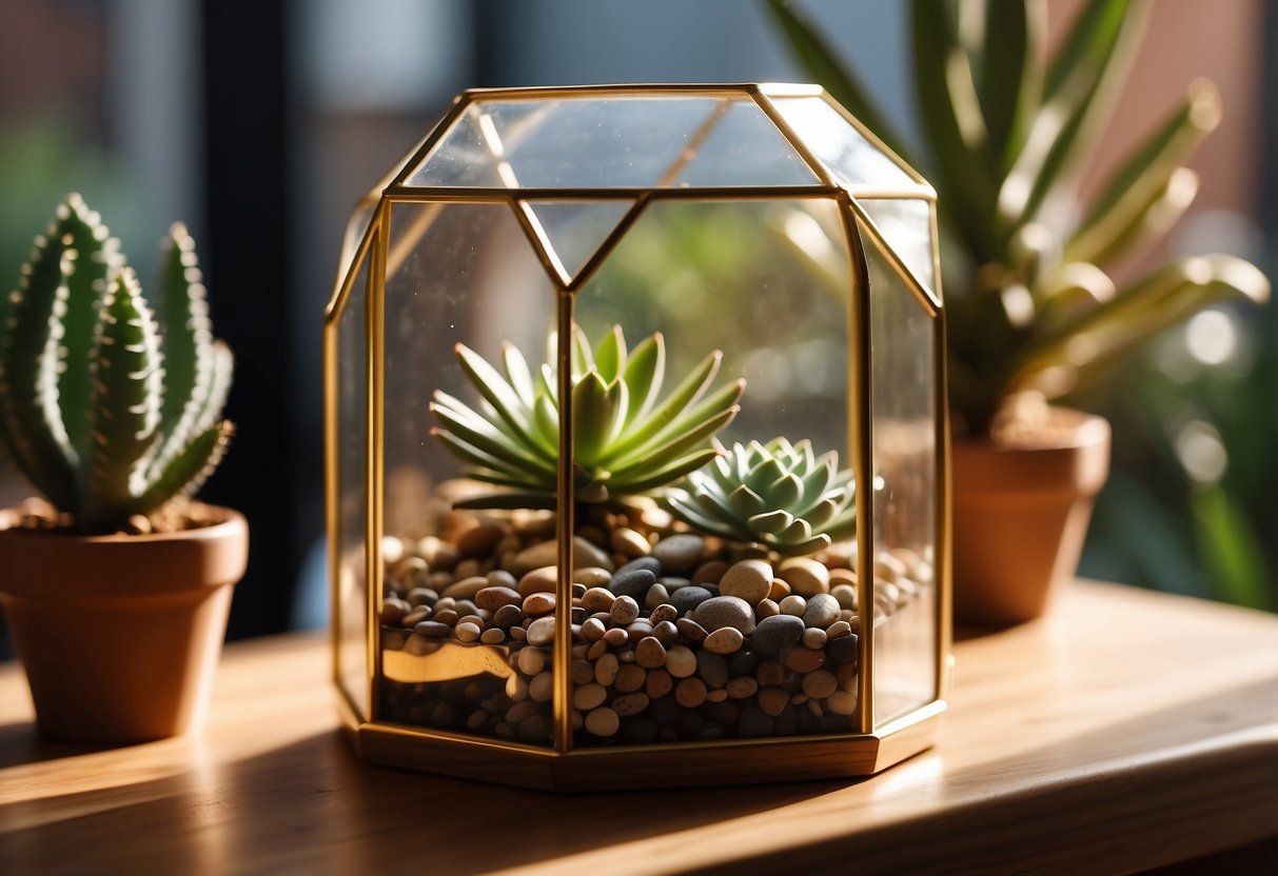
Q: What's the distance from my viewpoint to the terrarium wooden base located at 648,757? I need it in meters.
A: 0.614
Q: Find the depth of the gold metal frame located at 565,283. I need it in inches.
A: 23.5
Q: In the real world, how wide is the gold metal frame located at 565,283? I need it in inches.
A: 7.4
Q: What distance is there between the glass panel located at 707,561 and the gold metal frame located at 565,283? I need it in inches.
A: 4.3
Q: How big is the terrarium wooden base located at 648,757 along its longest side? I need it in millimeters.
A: 169
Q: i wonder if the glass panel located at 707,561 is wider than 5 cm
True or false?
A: true
